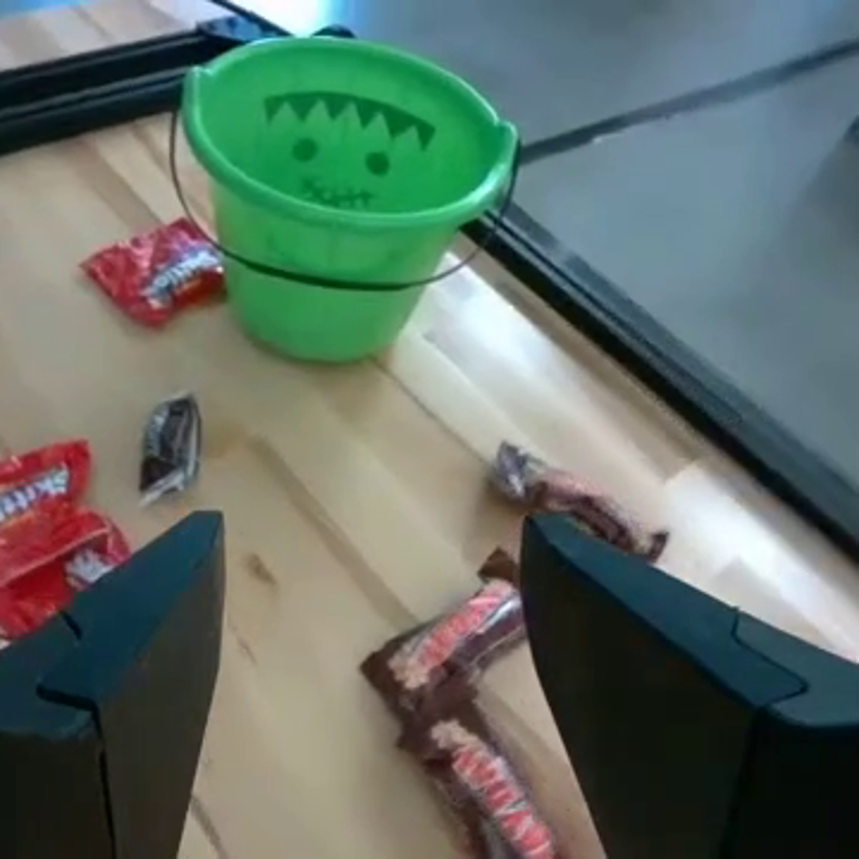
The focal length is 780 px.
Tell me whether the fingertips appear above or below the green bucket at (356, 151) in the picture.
The fingertips appear below the green bucket at (356, 151) in the picture.

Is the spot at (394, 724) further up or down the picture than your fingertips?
The spot at (394, 724) is further down in the picture.

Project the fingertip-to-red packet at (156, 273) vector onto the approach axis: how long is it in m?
I'd say 0.389 m.

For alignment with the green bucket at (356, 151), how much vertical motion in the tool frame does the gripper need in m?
Target offset 0.046 m up.

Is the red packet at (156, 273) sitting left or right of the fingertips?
Hmm, left.

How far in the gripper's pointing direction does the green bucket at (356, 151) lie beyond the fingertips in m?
0.413 m in the pointing direction.

